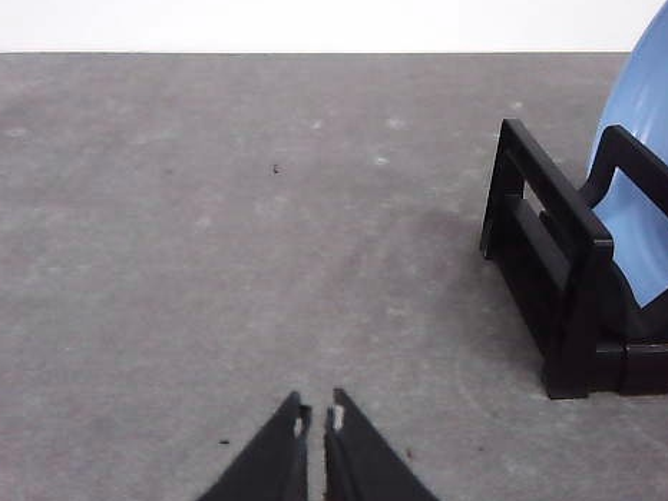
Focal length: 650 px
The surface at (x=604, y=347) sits 0.276m from the camera.
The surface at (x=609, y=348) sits 0.276m from the camera.
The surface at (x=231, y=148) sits 0.494m from the camera.
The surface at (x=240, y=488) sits 0.087m from the camera.
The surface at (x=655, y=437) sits 0.263m from the camera.
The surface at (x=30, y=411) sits 0.267m from the camera.
